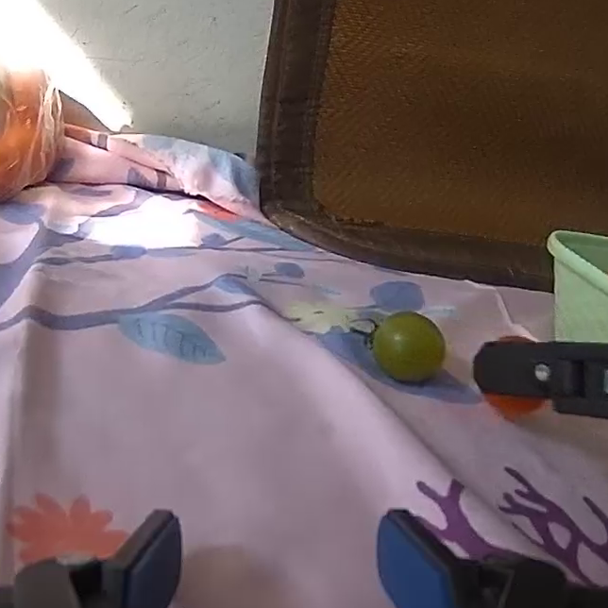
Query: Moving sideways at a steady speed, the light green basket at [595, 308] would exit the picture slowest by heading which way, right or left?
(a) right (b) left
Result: b
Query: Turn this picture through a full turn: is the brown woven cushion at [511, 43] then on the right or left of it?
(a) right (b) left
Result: a
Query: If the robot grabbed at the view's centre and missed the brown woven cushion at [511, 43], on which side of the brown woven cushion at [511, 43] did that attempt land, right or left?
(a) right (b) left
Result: b
